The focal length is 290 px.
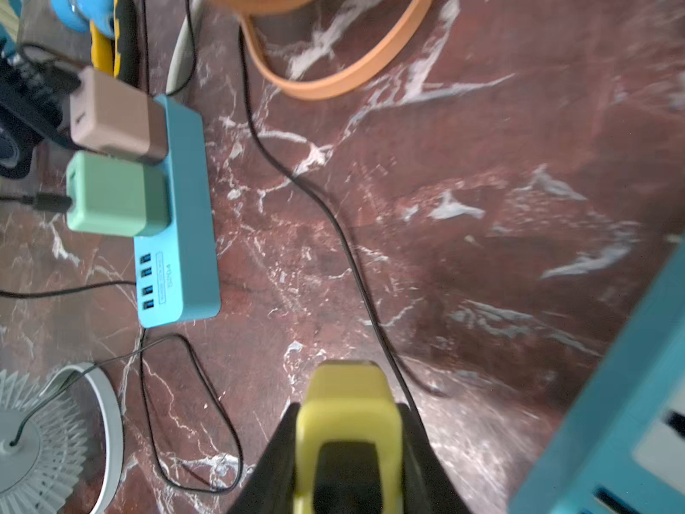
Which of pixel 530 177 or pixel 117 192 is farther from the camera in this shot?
pixel 117 192

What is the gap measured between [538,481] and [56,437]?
34.9cm

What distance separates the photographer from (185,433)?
0.226 metres

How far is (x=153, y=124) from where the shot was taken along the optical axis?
201 millimetres

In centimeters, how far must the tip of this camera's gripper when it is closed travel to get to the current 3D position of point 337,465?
3.1

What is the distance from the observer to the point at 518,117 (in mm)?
139

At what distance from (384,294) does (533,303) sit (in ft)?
0.235

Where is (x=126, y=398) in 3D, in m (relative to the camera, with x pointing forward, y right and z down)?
(0.261, -0.192, 0.117)

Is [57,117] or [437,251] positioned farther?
[57,117]

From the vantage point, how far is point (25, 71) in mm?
304

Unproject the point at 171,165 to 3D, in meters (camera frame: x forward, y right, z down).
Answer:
(0.207, -0.121, -0.061)

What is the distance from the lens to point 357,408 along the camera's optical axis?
0.070 meters

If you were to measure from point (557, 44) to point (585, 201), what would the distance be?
7.1cm

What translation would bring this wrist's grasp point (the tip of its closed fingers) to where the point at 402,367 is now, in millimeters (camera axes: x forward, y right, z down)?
(60, 30, 6)

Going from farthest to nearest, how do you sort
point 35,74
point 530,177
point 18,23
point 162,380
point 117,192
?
point 18,23 → point 35,74 → point 162,380 → point 117,192 → point 530,177

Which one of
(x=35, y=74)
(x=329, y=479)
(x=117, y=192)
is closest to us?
(x=329, y=479)

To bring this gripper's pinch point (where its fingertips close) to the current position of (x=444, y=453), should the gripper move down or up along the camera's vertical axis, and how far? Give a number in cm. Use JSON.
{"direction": "down", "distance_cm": 4.2}

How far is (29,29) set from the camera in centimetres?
42.6

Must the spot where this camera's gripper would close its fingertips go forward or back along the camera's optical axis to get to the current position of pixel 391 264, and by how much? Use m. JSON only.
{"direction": "forward", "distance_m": 0.066}

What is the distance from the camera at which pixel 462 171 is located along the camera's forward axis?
149mm

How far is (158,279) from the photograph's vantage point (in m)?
0.204

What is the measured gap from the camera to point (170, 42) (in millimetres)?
268

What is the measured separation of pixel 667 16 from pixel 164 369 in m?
0.358

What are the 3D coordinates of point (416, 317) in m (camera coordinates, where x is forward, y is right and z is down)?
(0.154, 0.040, 0.030)

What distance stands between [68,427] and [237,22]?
13.82 inches

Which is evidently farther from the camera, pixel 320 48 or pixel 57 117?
pixel 57 117

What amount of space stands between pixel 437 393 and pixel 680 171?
0.134m
